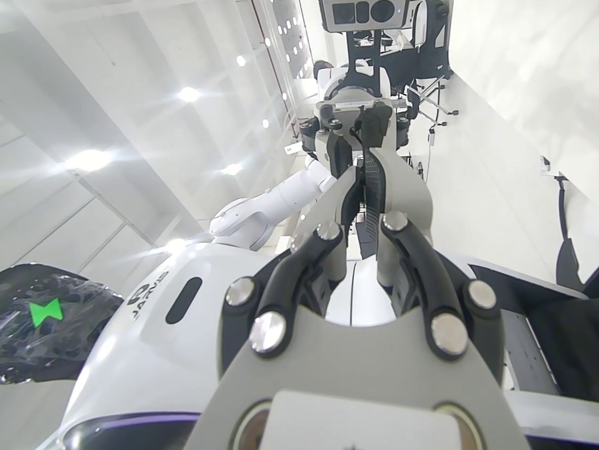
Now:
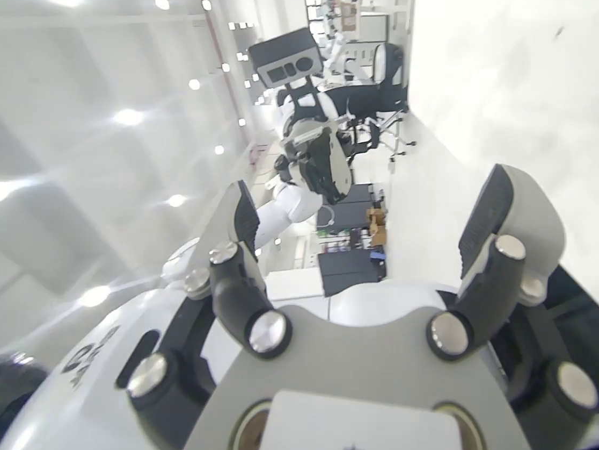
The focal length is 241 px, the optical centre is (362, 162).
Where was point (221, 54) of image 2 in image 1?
[262, 28]
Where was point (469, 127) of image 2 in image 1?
[521, 76]
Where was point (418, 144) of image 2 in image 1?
[461, 113]
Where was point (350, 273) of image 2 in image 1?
hidden
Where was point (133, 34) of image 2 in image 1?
[185, 14]
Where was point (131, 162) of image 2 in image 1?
[194, 135]
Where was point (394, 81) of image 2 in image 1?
[437, 43]
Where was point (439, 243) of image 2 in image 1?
[480, 218]
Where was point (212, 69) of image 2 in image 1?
[255, 44]
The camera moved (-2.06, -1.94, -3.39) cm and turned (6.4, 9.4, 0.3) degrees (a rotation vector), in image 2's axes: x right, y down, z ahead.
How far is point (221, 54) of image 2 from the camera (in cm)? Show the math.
Match in image 1: (262, 28)
Lens distortion: small
Corrected for the turn = (262, 28) rotated by (-6.4, -9.4, -0.3) degrees = (218, 52)
Shift in x = 218 - 221 = -3 px, too small to triangulate
Depth ≈ 631.7 cm
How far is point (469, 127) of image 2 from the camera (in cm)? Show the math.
Match in image 1: (521, 76)
Lens distortion: small
Corrected for the turn = (521, 76) rotated by (-6.4, -9.4, -0.3) degrees = (465, 111)
Shift in y = 111 - 127 = -16 px
Pixels from centre = 111 - 162 = -51 px
Depth = (focal length · move down - pixels from centre · move ahead) / shift = (241 · (-1.94) - (-51) · (-3.39)) / (-16) = (-467.54 - 172.89) / (-16) = -640.43 / (-16) = 40.0 cm
